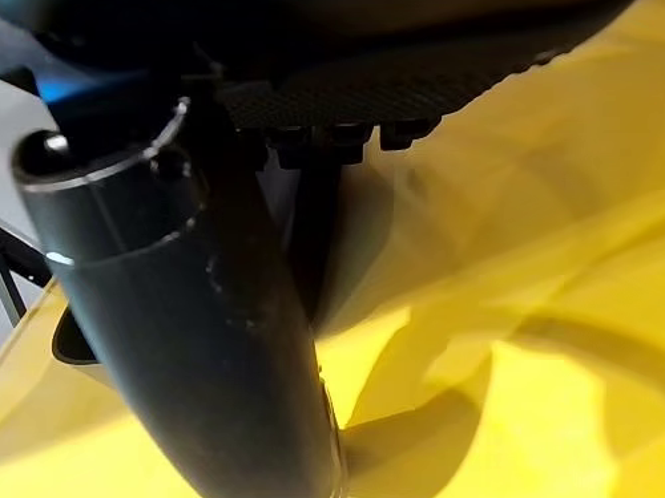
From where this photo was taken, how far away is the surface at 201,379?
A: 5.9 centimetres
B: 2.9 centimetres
A
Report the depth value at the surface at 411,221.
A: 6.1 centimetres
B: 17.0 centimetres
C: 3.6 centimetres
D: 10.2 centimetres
B
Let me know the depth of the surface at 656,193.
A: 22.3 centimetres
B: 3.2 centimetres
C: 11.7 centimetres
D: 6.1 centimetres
C
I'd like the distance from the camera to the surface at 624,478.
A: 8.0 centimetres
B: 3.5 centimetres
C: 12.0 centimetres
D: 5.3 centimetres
A
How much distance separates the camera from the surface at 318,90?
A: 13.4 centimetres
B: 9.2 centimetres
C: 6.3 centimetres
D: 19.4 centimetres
C
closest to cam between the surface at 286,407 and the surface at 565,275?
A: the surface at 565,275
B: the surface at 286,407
B
